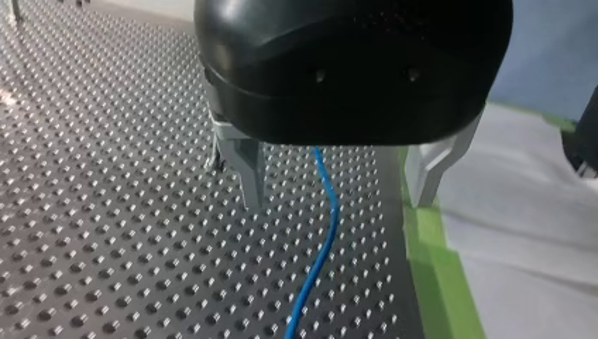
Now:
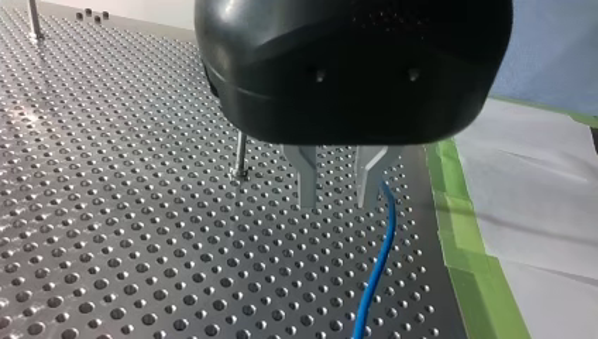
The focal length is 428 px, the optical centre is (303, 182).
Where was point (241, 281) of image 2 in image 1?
[213, 269]
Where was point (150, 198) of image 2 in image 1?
[125, 187]
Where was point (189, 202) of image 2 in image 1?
[164, 192]
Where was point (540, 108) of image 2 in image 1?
[513, 108]
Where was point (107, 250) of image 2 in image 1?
[83, 236]
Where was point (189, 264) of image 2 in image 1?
[163, 251]
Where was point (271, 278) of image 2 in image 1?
[241, 267]
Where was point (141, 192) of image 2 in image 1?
[117, 181]
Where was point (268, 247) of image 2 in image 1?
[241, 237]
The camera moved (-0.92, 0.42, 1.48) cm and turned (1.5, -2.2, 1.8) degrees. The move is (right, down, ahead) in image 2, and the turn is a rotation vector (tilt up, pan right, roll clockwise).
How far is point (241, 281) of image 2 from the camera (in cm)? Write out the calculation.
Match in image 1: (213, 269)
Lens distortion: small
With the camera's turn undone = (213, 269) rotated by (-1.5, 2.2, -1.8) degrees = (233, 283)
Parallax in x = 233 − 241 = -8 px, too small to triangulate
Depth ≈ 30.8 cm
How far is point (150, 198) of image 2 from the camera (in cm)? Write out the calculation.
Match in image 1: (125, 187)
Lens distortion: small
With the camera's turn undone = (125, 187) rotated by (-1.5, 2.2, -1.8) degrees = (144, 203)
Parallax in x = 144 − 150 = -6 px, too small to triangulate
Depth ≈ 36.5 cm
